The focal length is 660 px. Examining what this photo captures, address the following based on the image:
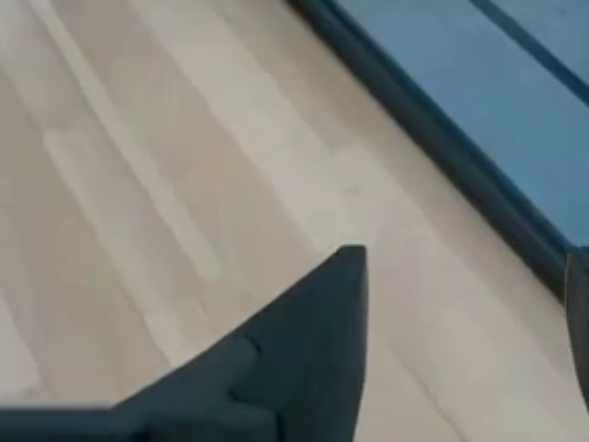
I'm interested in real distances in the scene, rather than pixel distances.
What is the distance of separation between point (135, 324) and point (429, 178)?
7.37 inches

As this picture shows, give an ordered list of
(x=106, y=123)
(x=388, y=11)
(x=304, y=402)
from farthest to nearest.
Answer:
1. (x=388, y=11)
2. (x=106, y=123)
3. (x=304, y=402)

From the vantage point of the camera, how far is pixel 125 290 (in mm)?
341

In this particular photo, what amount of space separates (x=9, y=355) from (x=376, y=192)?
0.661ft

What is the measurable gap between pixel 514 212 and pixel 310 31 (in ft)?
0.650

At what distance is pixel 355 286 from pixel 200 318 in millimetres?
251

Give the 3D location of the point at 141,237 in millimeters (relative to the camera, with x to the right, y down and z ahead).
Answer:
(-76, 8, 358)

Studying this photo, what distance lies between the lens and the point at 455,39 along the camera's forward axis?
73.41 inches

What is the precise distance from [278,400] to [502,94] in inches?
71.41

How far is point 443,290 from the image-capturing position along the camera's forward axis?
358 millimetres

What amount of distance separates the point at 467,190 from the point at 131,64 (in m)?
0.223

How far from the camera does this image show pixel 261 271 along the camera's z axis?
354 mm

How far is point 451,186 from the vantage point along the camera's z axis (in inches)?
15.83

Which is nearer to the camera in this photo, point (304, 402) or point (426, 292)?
point (304, 402)

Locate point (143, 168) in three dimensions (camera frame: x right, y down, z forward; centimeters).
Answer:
(-8.1, -3.0, 38.4)

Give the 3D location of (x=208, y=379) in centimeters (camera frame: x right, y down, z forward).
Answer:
(-0.8, 1.5, 6.8)

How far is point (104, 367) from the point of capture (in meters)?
0.318

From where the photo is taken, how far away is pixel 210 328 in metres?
0.333

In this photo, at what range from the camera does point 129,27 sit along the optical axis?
0.448 meters

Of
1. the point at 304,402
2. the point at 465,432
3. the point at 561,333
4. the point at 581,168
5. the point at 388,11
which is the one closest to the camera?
the point at 304,402

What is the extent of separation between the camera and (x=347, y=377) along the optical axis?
9.4 centimetres

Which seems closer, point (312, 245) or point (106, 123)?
point (312, 245)

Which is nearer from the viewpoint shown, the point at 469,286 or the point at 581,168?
the point at 469,286
